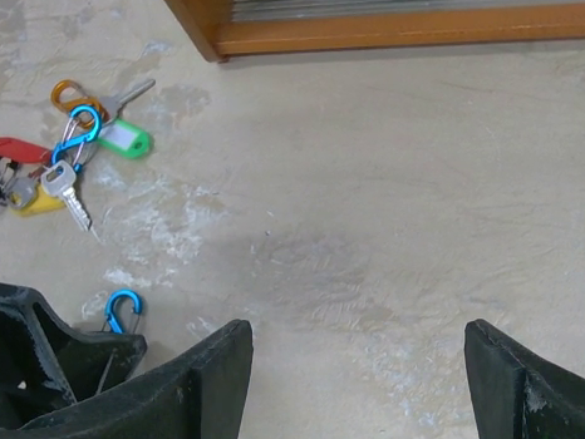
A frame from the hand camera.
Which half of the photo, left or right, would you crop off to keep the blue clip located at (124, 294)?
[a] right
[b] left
[a] right

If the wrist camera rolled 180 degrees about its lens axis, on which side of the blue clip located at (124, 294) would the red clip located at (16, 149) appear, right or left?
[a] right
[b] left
[a] right

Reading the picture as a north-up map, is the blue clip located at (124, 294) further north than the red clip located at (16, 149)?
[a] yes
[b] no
[b] no

